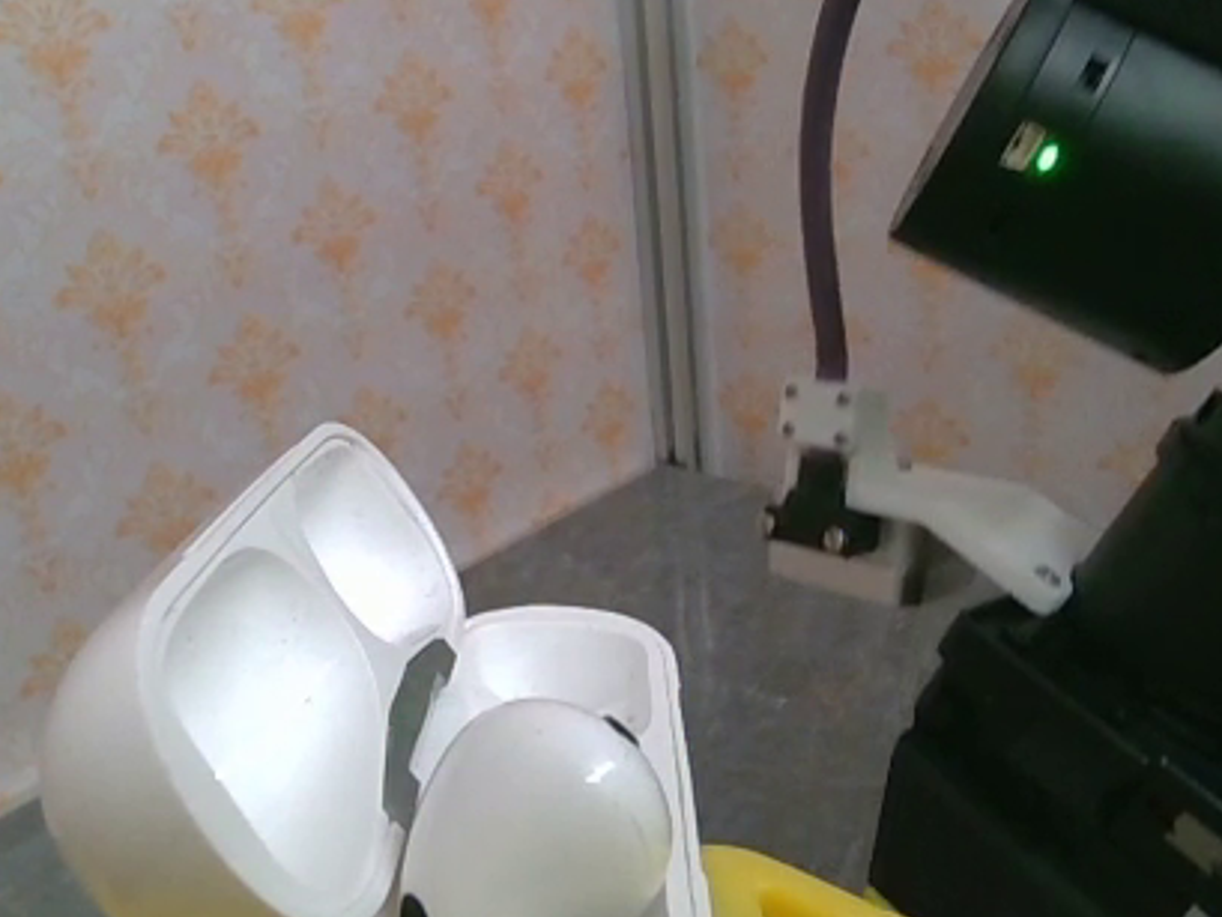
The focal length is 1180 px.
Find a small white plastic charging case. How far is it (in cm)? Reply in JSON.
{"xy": [252, 721], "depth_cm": 6.8}
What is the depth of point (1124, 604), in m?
0.228
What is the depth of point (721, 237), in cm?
84.7
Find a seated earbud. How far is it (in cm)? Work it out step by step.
Location: (545, 831)
Opposite edges: (411, 835), (660, 885)
Size in pixels = sqrt((660 - 411)^2 + (885 - 835)^2) = 254 px
Real size: about 1.5 cm
Distance from the camera = focal length * real size / size in pixels = 1180 * 1.5 / 254 = 7.0 cm
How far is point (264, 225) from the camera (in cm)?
65.0
